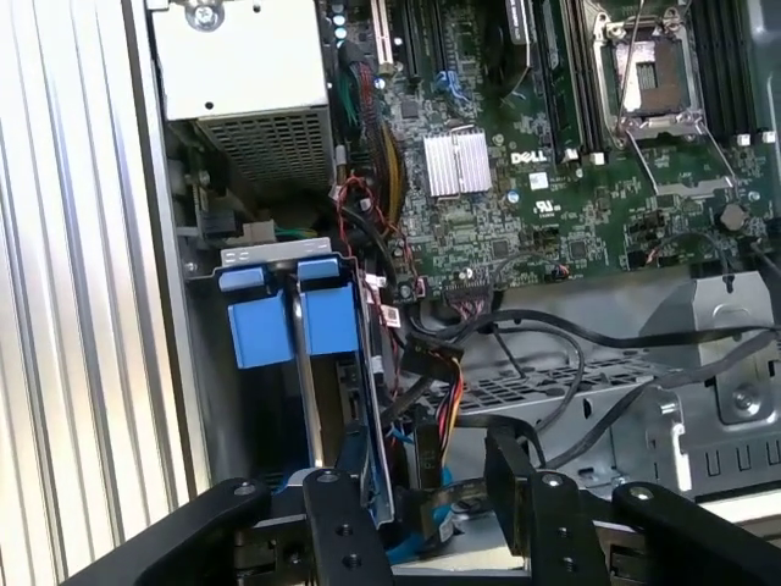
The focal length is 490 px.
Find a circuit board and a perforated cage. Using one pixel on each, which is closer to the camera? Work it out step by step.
Circuit board: at (587, 216), depth: about 35.7 cm
Perforated cage: at (277, 149), depth: about 23.2 cm
Depths: 23.2 < 35.7
Closer: perforated cage
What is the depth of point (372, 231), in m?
0.268
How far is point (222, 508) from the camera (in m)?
0.093
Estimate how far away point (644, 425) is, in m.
0.234
